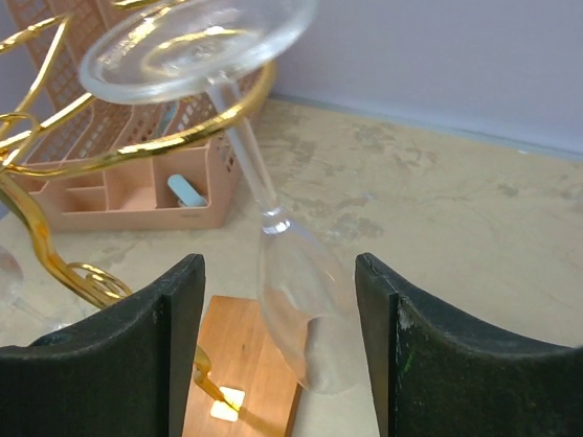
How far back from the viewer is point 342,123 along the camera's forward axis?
0.63 metres

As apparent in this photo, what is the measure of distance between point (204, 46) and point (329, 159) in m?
0.48

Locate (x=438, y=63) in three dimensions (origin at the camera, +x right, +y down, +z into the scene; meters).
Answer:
(0.188, -0.199, 0.527)

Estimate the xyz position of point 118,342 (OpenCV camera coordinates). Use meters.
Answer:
(-0.031, 0.022, 0.073)

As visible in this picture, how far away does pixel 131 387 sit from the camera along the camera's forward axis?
7.7 cm

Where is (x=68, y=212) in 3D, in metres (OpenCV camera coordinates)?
(-0.327, -0.008, 0.593)

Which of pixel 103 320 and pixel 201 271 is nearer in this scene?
pixel 103 320

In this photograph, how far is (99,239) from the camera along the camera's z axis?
0.59 meters

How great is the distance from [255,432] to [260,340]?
0.08 meters

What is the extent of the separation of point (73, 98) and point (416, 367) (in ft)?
2.56

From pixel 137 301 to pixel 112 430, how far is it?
0.107 feet

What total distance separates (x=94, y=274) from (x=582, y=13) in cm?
49.0

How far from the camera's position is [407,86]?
1.909ft

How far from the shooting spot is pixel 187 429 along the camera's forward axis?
1.196 ft

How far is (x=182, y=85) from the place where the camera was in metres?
0.09

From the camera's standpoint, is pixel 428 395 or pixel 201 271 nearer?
pixel 428 395

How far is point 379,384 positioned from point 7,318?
592 millimetres

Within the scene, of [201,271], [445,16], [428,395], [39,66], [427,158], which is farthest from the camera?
[39,66]

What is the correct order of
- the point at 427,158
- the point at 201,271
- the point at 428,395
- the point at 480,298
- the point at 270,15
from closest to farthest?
the point at 428,395
the point at 270,15
the point at 201,271
the point at 480,298
the point at 427,158

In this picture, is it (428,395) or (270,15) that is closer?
(428,395)

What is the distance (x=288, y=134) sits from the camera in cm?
64.4

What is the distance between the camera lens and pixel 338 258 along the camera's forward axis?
468 mm

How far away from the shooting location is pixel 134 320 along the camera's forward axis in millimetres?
86
